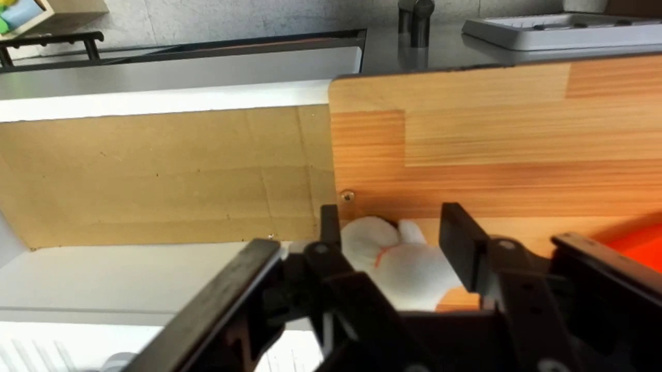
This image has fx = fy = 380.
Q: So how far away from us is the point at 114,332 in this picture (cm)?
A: 28.4 centimeters.
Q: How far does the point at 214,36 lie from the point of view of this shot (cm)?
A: 77.9 centimeters.
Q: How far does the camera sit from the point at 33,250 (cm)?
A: 38.4 centimeters.
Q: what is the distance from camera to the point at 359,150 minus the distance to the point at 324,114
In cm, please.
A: -8.6 centimeters.
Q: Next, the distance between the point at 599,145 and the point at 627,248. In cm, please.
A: 5.5 centimeters.
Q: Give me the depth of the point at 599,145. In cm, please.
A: 18.0 centimeters.
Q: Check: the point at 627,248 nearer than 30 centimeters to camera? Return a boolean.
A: True
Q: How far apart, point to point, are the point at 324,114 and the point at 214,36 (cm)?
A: 60.7 centimeters.
